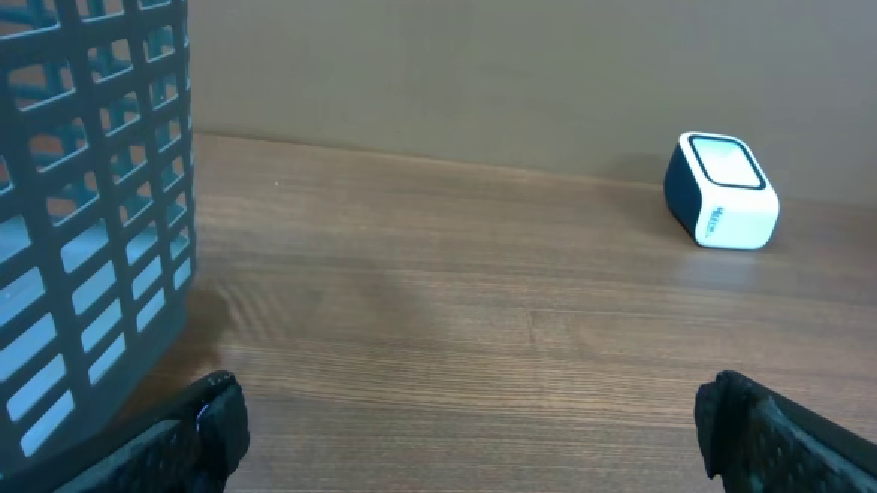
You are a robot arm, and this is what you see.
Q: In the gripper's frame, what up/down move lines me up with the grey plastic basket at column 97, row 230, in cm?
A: down: 2.6 centimetres
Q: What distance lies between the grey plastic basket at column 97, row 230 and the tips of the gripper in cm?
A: 21.5 centimetres
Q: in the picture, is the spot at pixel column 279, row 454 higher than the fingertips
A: no
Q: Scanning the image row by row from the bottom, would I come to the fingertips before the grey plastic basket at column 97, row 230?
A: yes
